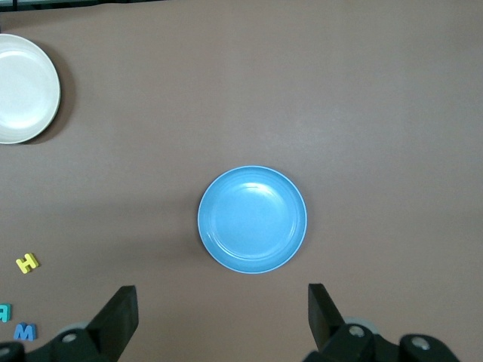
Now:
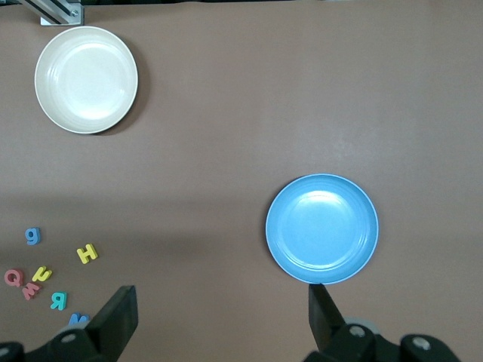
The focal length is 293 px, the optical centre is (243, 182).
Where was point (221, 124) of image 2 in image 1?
[149, 124]
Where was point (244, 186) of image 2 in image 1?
[177, 184]
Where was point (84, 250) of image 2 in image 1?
[24, 260]
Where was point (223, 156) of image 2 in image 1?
[153, 156]
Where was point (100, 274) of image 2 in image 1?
[42, 282]
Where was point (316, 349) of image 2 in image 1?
on the gripper
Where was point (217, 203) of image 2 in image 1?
[151, 202]
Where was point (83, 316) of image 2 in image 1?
[28, 325]
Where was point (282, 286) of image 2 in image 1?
[222, 278]
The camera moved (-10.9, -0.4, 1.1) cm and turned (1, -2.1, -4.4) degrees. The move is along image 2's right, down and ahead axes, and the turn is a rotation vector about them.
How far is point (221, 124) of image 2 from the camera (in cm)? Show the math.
In image 1: (149, 124)
Lens distortion: small
With the camera's turn undone = (149, 124) rotated by (-1, 2.1, 4.4) degrees = (165, 123)
Disparity in x = 165 − 221 = -56 px
Pixels from centre = 165 − 243 = -78 px
Depth = (focal length × move right − pixels from centre × move ahead) ÷ disparity = (293 × (-10.9) − (-78) × 1.1) ÷ (-56) = (-3193.7 − (-85.8)) ÷ (-56) = -3107.9 ÷ (-56) = 55.5 cm
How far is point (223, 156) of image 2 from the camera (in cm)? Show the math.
In image 1: (153, 156)
Lens distortion: small
With the camera's turn undone = (153, 156) rotated by (-1, 2.1, 4.4) degrees = (167, 155)
Disparity in x = 167 − 223 = -56 px
Pixels from centre = 167 − 243 = -76 px
Depth = (focal length × move right − pixels from centre × move ahead) ÷ disparity = (293 × (-10.9) − (-76) × 1.1) ÷ (-56) = (-3193.7 − (-83.6)) ÷ (-56) = -3110.1 ÷ (-56) = 55.5 cm
